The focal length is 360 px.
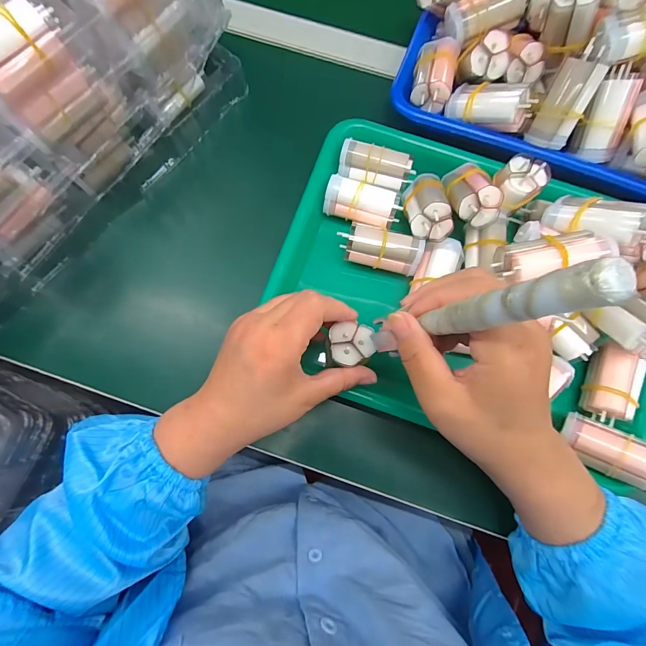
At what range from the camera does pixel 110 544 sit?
223 millimetres

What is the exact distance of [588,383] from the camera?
30.3cm

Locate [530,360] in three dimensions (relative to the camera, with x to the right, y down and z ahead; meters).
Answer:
(0.103, 0.019, 0.178)

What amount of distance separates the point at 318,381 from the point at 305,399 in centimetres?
1.6

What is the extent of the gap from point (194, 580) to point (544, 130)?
47.3cm

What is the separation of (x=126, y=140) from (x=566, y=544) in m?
0.47

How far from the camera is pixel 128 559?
22.9cm

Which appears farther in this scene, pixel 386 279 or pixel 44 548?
pixel 386 279

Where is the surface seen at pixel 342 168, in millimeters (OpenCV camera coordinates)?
(18, -143, 337)

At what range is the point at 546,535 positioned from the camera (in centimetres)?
22.4

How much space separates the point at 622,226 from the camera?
25.6 centimetres

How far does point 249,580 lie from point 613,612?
0.805 ft

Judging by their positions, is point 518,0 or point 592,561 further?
point 518,0

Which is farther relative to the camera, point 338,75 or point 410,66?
point 338,75

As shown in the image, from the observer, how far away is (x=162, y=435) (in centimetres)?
25.2

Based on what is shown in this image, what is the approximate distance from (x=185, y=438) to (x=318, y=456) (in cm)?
10.9

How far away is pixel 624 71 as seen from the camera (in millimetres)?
304

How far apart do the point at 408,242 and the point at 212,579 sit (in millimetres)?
321

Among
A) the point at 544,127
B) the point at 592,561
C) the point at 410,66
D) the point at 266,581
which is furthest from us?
the point at 410,66

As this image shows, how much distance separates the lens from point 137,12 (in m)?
0.27

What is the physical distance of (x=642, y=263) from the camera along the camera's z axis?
0.931 ft

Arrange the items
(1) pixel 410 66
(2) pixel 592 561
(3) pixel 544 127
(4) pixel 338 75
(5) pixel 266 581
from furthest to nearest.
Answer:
1. (4) pixel 338 75
2. (1) pixel 410 66
3. (3) pixel 544 127
4. (5) pixel 266 581
5. (2) pixel 592 561

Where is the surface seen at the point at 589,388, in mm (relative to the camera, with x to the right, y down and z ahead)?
(223, 56, 299)
